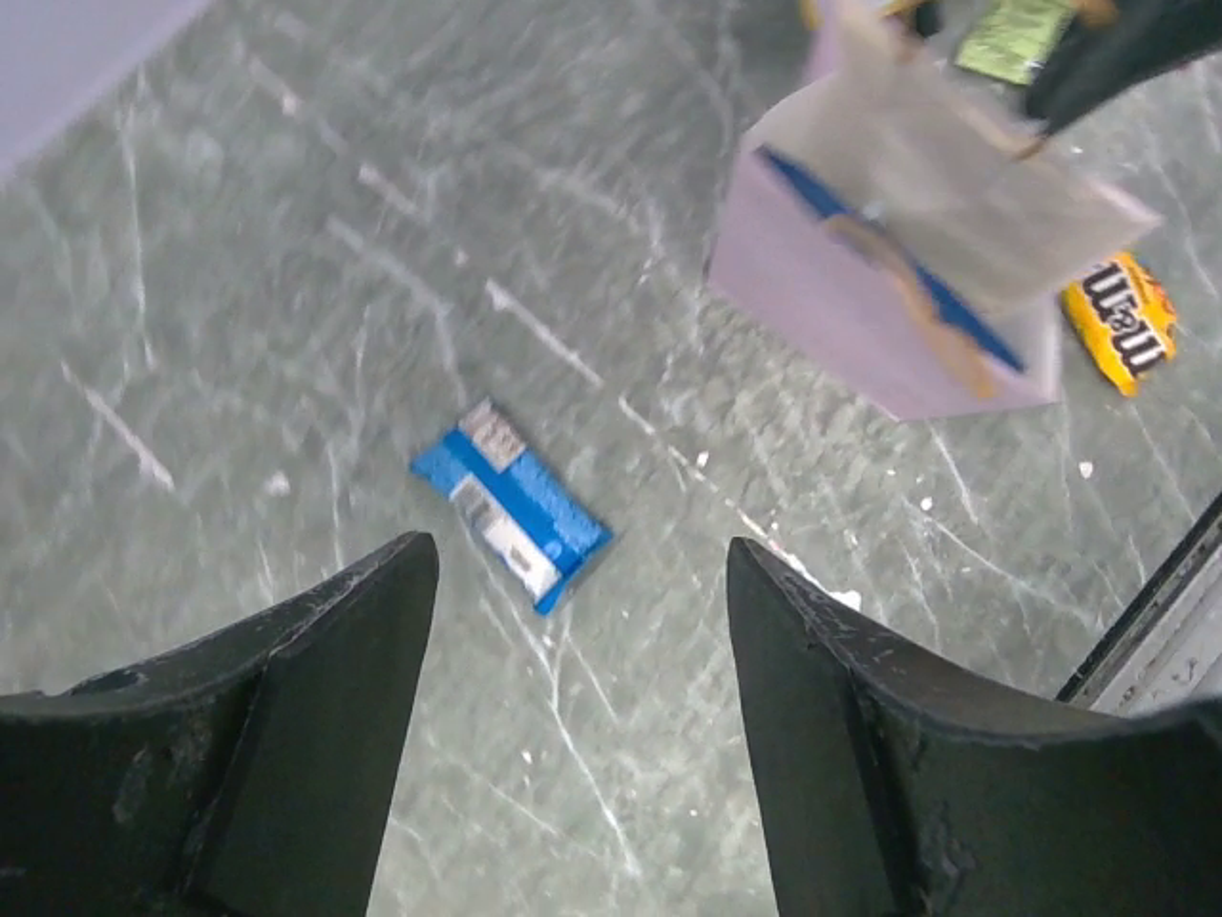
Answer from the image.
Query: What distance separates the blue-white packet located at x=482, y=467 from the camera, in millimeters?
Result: The camera is 437 mm from the blue-white packet located at x=482, y=467.
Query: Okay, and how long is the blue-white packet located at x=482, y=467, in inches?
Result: About 4.4 in.
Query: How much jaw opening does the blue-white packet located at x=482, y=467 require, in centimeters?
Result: Approximately 5.6 cm.
